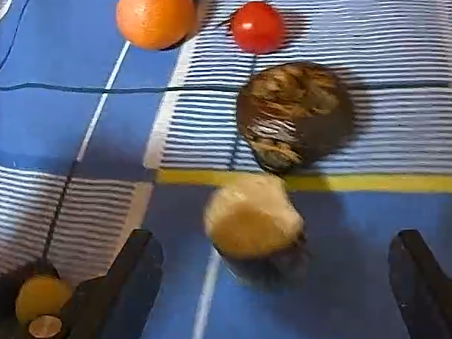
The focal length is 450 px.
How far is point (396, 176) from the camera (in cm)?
16.9
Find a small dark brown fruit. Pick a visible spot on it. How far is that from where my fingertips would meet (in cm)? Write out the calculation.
Where the fingertips would meet: pixel (278, 239), depth ~ 12.9 cm
Small dark brown fruit: pixel (293, 111), depth ~ 16.8 cm
Ahead = object depth - fingertip depth = 16.8 - 12.9 = 3.9 cm
Right of the fingertips ~ 0.6 cm
Down from the fingertips ~ -3.8 cm
Straight-line distance = sqrt(ahead**2 + right**2 + down**2) = sqrt(3.9**2 + 0.6**2 + (-3.8)**2) = 5.5 cm
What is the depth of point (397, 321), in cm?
13.6
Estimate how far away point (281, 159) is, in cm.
16.8
